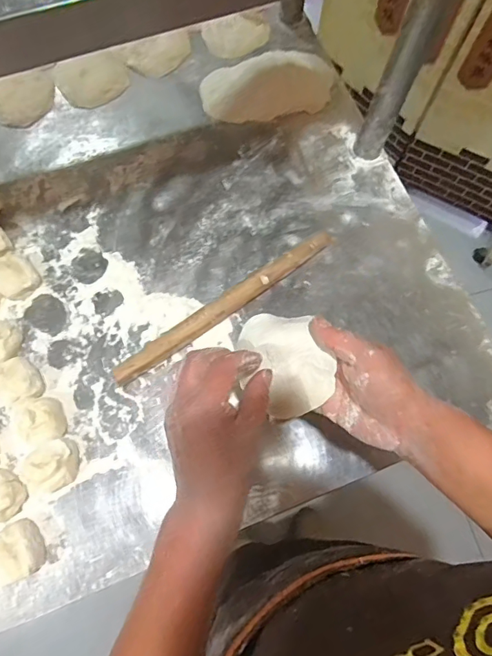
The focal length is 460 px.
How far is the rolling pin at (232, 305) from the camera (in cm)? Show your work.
Edge pixels: (114, 380), (330, 236)
Real span ≈ 31.4 cm
Span in pixels = √((330 − 114)² + (380 − 236)²) = 260 px
Depth = focal length × real span / span in pixels = 460 × 31.4 / 260 = 55.6 cm
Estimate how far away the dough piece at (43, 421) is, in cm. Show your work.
Edge pixels: (11, 422), (67, 422)
Real span ≈ 6.0 cm
Span in pixels = 67 − 11 = 56 px
Depth = focal length × real span / span in pixels = 460 × 6.0 / 56 = 49.3 cm
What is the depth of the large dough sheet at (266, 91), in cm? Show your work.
Edge pixels: (200, 99), (335, 74)
Real span ≈ 19.2 cm
Span in pixels = √((335 − 200)² + (99 − 74)²) = 137 px
Depth = focal length × real span / span in pixels = 460 × 19.2 / 137 = 64.5 cm
